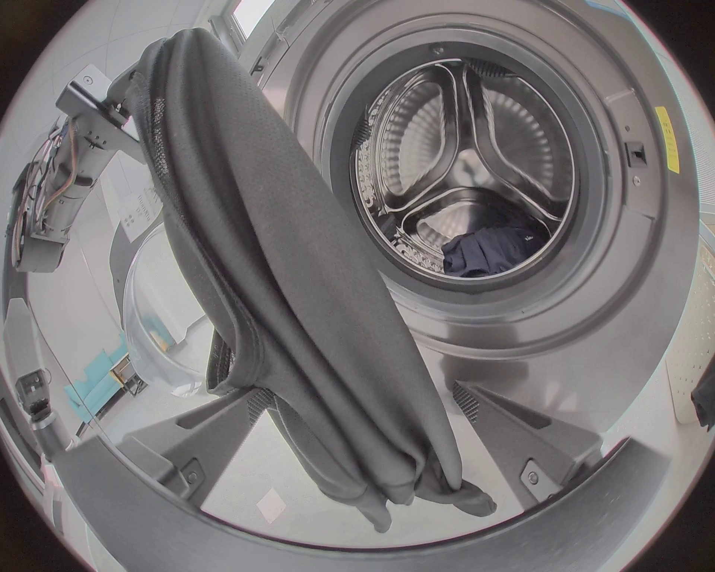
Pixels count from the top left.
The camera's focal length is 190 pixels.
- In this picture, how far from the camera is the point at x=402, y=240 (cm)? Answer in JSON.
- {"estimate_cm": 51.7}
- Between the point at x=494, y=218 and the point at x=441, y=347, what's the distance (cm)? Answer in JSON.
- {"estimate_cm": 32.2}
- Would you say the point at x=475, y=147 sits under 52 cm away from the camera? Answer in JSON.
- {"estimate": true}
